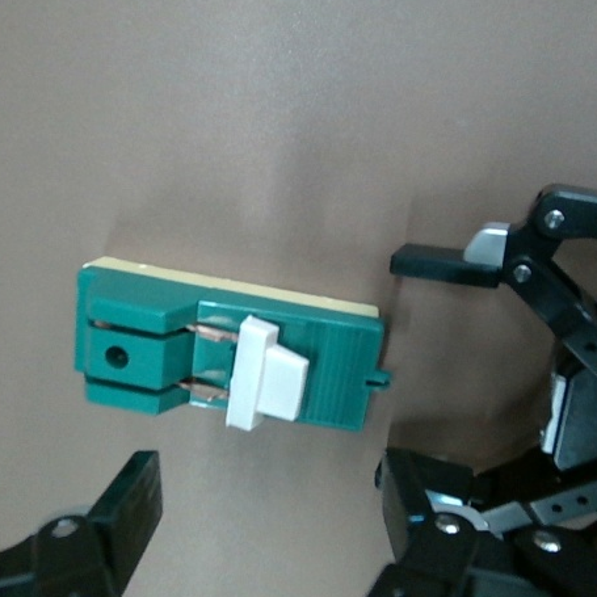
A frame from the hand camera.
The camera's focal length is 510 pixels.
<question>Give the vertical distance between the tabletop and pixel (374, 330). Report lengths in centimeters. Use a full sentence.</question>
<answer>Pixel (374, 330) is 2.6 cm above the tabletop.</answer>
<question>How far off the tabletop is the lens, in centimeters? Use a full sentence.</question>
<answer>The camera is 19.8 cm above the tabletop.</answer>
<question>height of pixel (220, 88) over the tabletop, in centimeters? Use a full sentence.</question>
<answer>Pixel (220, 88) is 0.0 cm above the tabletop.</answer>
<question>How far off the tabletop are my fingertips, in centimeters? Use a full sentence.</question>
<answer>To bring its tips level with the tabletop, the hand must descend 5.8 cm.</answer>
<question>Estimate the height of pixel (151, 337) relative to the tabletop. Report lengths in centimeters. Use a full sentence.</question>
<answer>Pixel (151, 337) is 4.4 cm above the tabletop.</answer>
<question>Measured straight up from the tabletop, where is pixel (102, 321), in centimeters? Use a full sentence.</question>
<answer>Pixel (102, 321) is 4.2 cm above the tabletop.</answer>
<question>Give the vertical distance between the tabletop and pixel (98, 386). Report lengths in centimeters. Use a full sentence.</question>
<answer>Measured up from the tabletop, pixel (98, 386) is at 4.6 cm.</answer>
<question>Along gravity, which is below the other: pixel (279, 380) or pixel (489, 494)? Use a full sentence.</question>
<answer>Of pixel (279, 380) and pixel (489, 494), pixel (489, 494) is lower.</answer>
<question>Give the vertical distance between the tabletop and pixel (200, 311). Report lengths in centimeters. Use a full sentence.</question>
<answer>Pixel (200, 311) is 3.1 cm above the tabletop.</answer>
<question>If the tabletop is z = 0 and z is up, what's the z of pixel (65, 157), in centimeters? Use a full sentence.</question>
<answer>Pixel (65, 157) is 0.0 cm above the tabletop.</answer>
